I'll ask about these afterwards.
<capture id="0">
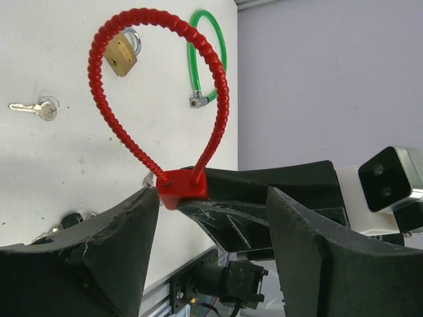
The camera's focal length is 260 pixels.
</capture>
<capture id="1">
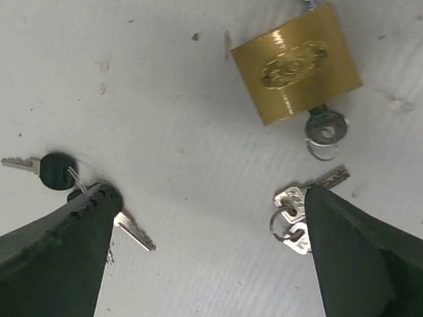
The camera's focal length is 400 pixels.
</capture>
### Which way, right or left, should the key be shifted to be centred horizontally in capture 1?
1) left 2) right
2) right

